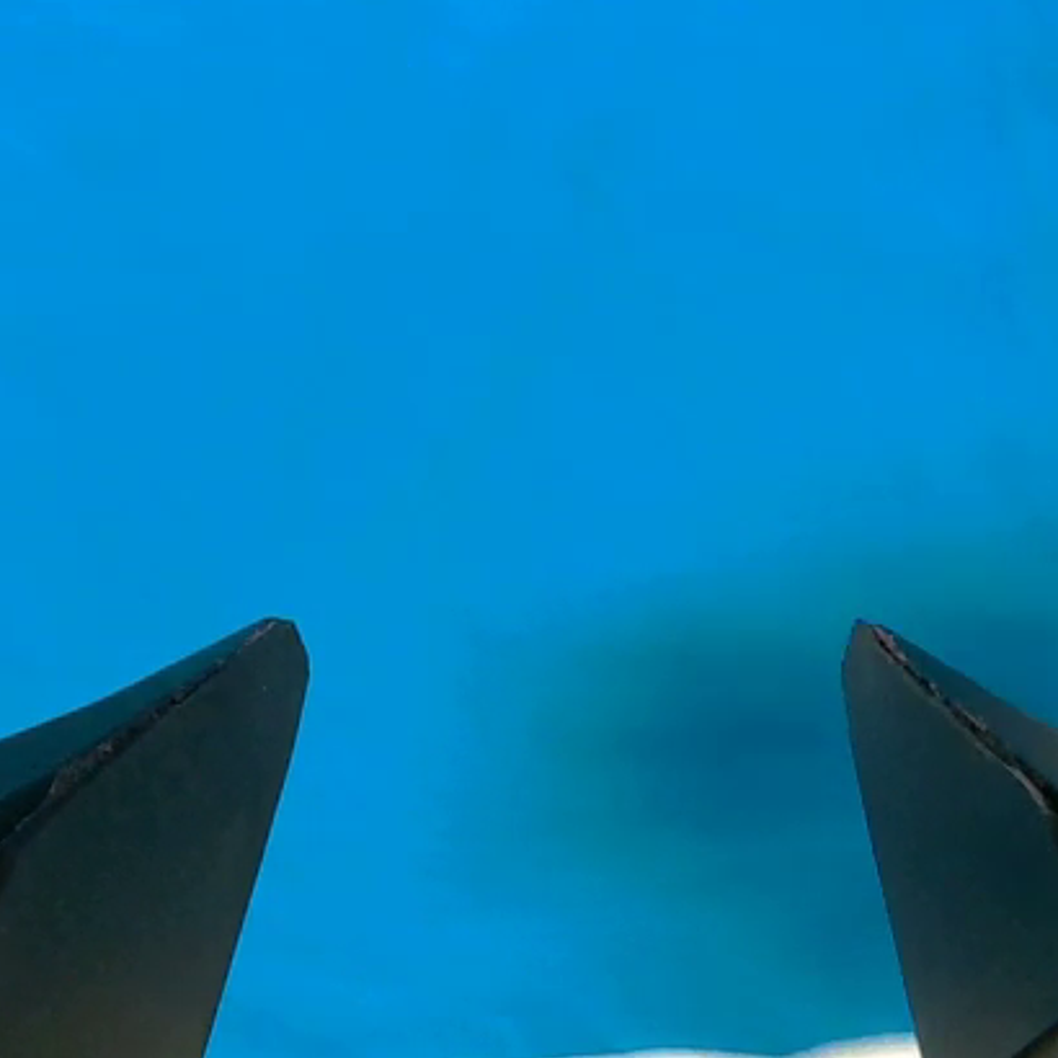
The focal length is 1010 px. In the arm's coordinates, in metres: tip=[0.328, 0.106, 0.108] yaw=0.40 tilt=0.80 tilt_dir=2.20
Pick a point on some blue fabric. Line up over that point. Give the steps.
Blue fabric: at (576, 303)
Going straight down, the gripper lands at: (683, 562)
Gap right in the image: about -0.026 m
Gap up in the image: about 0.062 m
Image right, in the arm's axes = (cos(yaw), sin(yaw)) = (cos(0.40), sin(0.40)) = (0.921, 0.389)
Image up, in the arm's axes = (-sin(yaw), cos(yaw)) = (-0.389, 0.921)
Move = gap right * image right + gap up * image up = -0.026 * (0.921, 0.389) + 0.062 * (-0.389, 0.921) = (-0.048, 0.047) m
Target = tip + move = (0.328, 0.106) + (-0.048, 0.047) = (0.280, 0.153) m
Length of the move = sqrt((-0.048)^2 + 0.047^2) = 0.067 m
Lined up to begin with (within 0.02 m)? 0.067 >= 0.02, so no
